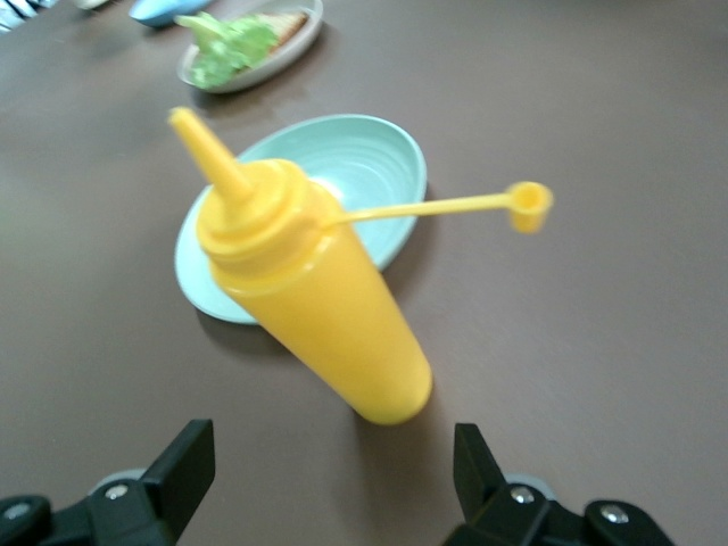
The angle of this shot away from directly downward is 41 deg.
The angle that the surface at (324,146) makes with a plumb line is 64 deg.
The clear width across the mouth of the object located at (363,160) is 18.8 centimeters.
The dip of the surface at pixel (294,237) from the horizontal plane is 71 deg.
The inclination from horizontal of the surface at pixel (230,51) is 16 deg.
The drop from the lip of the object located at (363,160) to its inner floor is 2.2 centimeters.
